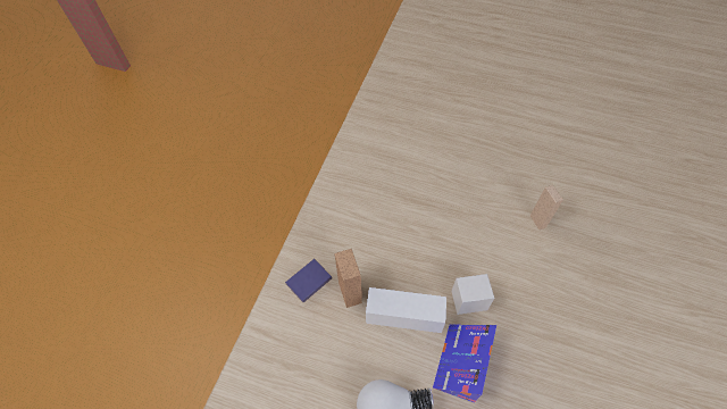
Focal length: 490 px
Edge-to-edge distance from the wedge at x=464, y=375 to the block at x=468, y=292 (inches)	0.6
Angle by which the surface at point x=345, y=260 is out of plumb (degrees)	90
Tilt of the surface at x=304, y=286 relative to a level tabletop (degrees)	0
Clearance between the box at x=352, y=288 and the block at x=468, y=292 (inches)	4.8
